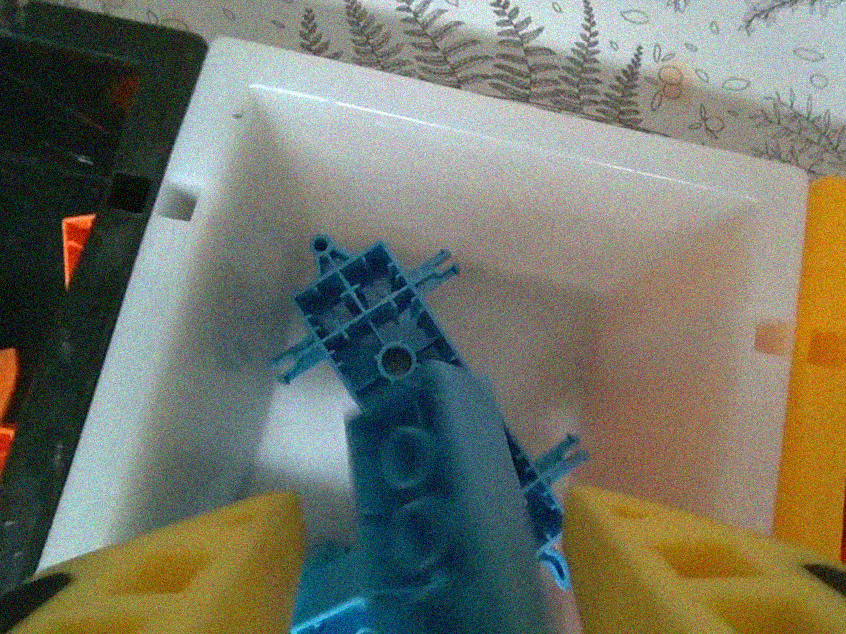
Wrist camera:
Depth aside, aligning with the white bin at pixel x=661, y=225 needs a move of 0.051 metres right and 0.042 metres up.
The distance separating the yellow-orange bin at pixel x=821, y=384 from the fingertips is 0.073 metres.
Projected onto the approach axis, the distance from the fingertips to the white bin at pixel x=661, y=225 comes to 0.041 metres.
